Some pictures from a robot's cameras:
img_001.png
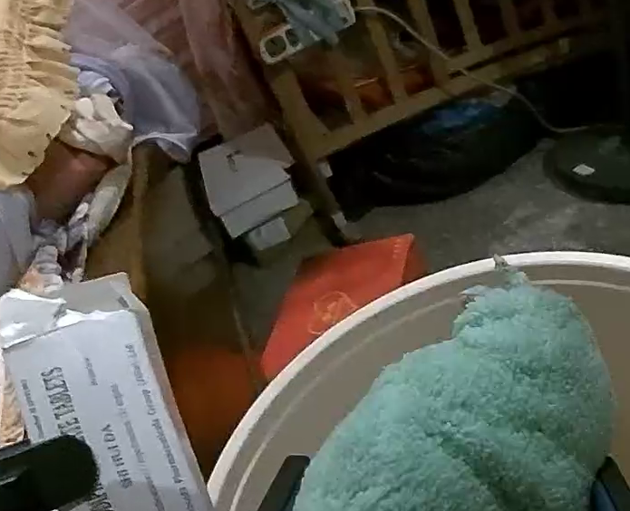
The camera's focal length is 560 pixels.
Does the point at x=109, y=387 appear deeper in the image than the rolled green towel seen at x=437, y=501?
Yes.
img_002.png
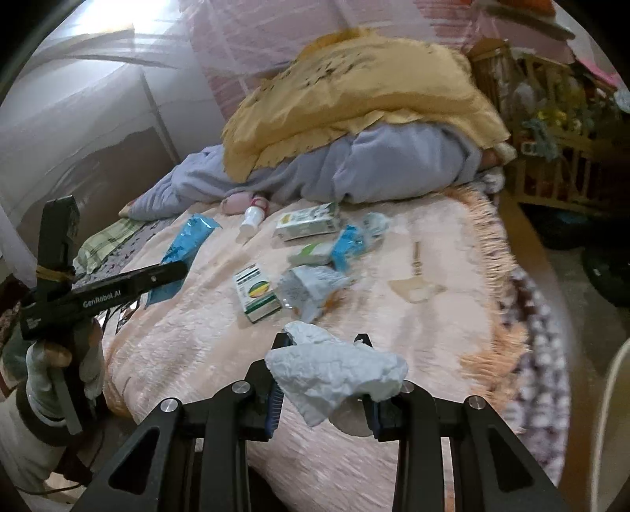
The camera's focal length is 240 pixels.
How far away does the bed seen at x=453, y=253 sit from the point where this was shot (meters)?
Approximately 0.276m.
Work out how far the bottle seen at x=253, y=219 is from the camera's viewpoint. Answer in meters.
Approximately 0.521m.
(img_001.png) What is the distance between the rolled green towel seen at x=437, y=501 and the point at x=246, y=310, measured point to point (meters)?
Approximately 1.028m.
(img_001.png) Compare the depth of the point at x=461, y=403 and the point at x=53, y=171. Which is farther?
The point at x=53, y=171.
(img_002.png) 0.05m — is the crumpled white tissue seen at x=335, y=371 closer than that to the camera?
No.
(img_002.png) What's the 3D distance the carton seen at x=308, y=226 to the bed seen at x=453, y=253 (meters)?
Approximately 0.252m.
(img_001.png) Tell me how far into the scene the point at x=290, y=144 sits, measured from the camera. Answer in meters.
Approximately 1.112m.
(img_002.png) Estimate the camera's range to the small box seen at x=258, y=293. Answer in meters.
Approximately 0.322m.
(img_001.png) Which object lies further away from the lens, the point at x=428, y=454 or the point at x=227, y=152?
The point at x=227, y=152.
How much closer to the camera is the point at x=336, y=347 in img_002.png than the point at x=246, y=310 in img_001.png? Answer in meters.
1.010m.
